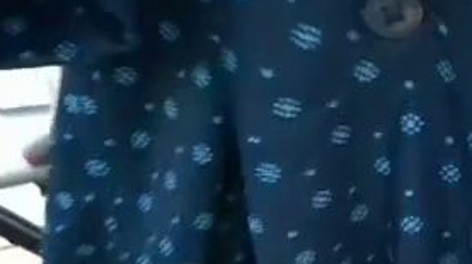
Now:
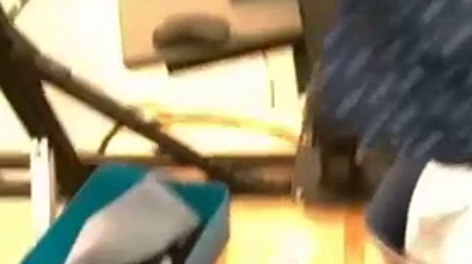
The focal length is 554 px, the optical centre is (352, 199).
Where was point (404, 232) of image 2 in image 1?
out of view
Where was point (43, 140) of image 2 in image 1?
out of view
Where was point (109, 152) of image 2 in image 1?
out of view
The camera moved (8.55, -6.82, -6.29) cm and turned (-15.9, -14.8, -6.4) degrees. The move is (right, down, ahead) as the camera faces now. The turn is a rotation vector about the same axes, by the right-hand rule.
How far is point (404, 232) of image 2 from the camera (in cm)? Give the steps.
Match in image 1: out of view, so can't triangulate
Depth ~ 58.4 cm
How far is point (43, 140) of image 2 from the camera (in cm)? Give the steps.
Match in image 1: out of view, so can't triangulate
Depth ~ 68.4 cm
